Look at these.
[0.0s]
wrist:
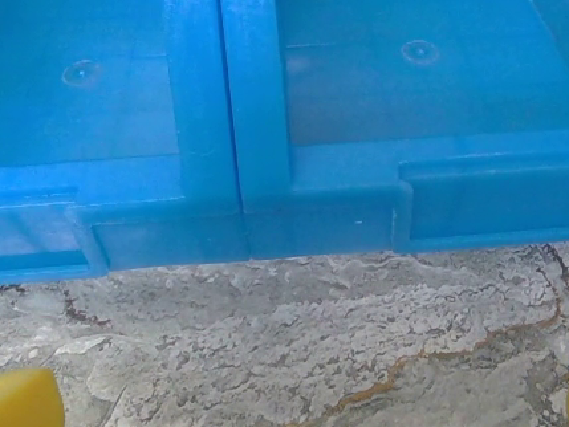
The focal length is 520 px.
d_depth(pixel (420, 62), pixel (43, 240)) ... 9.8 cm
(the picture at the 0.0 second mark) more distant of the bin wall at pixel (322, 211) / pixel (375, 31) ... pixel (375, 31)
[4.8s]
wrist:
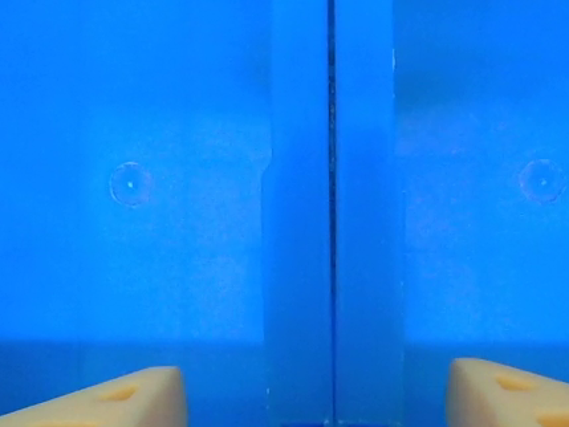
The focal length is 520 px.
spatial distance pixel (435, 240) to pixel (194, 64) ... 10.9 cm
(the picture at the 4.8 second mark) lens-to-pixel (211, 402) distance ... 19.4 cm
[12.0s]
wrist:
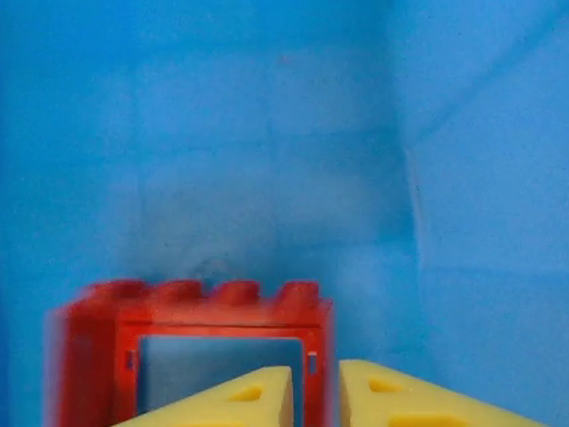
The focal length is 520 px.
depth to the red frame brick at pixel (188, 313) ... 11.1 cm
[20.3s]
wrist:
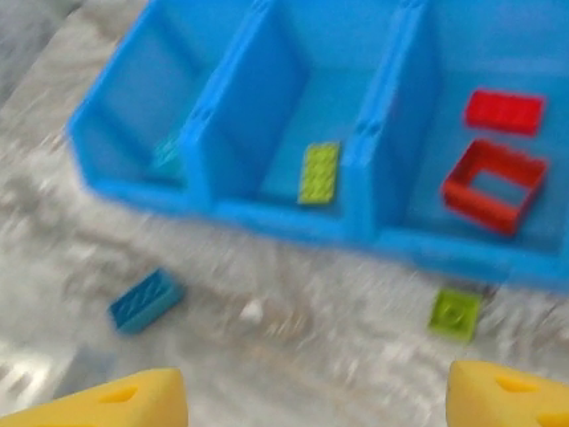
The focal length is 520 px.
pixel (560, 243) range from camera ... 38.9 cm
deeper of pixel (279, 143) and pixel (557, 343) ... pixel (279, 143)
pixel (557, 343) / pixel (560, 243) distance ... 7.6 cm
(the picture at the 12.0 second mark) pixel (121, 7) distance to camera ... 16.1 cm
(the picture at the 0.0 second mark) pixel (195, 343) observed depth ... 16.1 cm
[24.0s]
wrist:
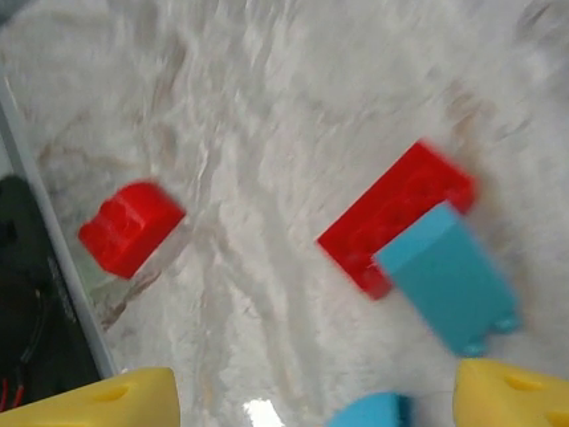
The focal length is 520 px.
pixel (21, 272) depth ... 29.3 cm
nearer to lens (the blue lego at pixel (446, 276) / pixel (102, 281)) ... the blue lego at pixel (446, 276)
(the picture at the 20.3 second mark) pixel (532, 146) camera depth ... 43.8 cm
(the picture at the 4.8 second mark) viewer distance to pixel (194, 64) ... 19.2 cm
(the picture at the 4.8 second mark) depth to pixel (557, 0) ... 17.5 cm
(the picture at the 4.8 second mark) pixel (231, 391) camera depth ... 19.3 cm
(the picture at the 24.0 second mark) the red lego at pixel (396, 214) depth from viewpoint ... 21.2 cm
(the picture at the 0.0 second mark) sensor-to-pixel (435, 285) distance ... 16.7 cm
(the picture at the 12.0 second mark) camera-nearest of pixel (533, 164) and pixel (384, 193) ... pixel (533, 164)
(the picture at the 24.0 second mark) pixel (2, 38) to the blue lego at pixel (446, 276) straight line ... 40.0 cm
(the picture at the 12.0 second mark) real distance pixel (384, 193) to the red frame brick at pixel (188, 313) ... 7.2 cm
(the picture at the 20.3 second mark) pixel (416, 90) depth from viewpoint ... 43.6 cm
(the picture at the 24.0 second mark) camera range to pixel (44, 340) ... 27.7 cm
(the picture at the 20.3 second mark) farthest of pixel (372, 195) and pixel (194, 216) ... pixel (194, 216)
